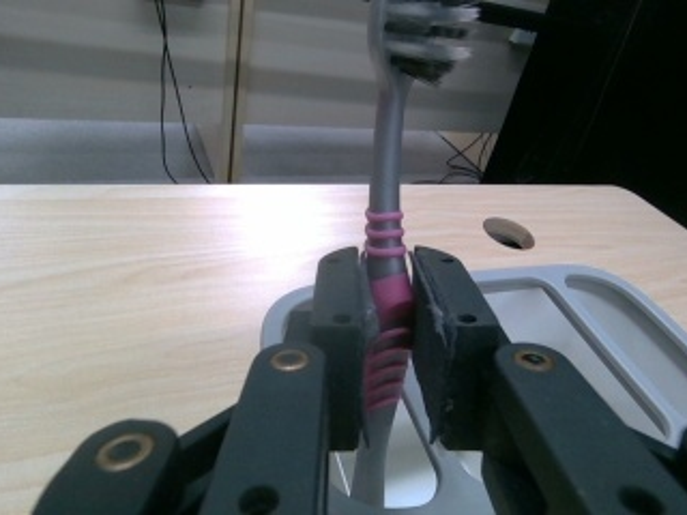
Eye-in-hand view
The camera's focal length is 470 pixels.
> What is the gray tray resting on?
The gray tray is resting on the table.
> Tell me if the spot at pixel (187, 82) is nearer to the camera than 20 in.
No
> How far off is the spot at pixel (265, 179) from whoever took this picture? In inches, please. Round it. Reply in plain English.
The depth of the spot at pixel (265, 179) is 63 in.
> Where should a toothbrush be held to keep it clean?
By the handle, not the bristles.
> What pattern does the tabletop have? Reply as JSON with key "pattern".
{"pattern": "wood grain"}
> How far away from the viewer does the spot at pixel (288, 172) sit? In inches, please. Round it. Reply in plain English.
The camera is separated from the spot at pixel (288, 172) by 65 in.
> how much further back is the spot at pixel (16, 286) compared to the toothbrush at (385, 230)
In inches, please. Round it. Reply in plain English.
The depth of the spot at pixel (16, 286) exceeds that of the toothbrush at (385, 230) by 7 in.
